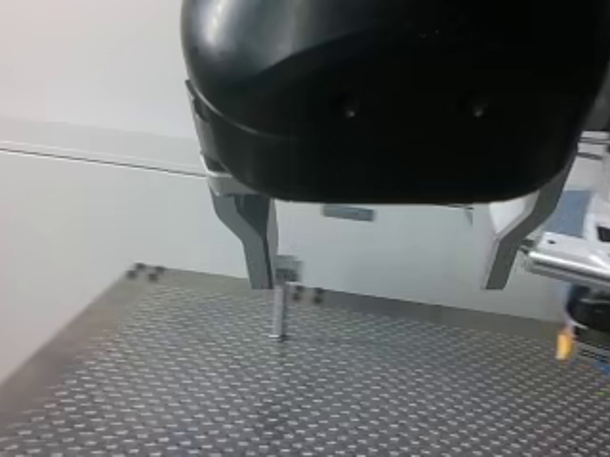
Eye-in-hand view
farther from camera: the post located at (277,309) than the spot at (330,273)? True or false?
False.

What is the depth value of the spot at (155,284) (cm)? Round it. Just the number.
83

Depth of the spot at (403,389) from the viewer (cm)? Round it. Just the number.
64

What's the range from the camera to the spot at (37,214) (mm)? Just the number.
1413

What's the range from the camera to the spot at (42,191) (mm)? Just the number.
1388

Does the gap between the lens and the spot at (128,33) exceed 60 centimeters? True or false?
True.

